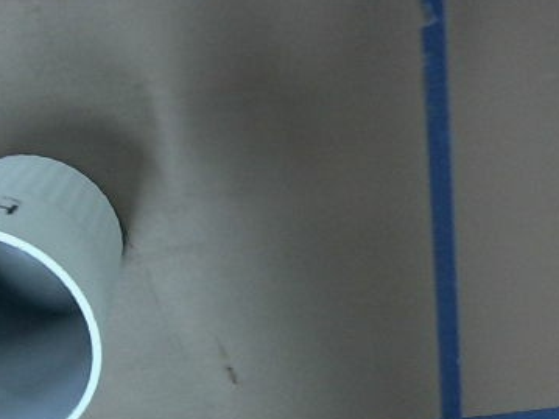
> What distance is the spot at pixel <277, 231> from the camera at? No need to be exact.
13 inches
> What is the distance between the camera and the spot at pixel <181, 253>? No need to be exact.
12 inches
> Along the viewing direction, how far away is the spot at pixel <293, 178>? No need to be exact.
12 inches
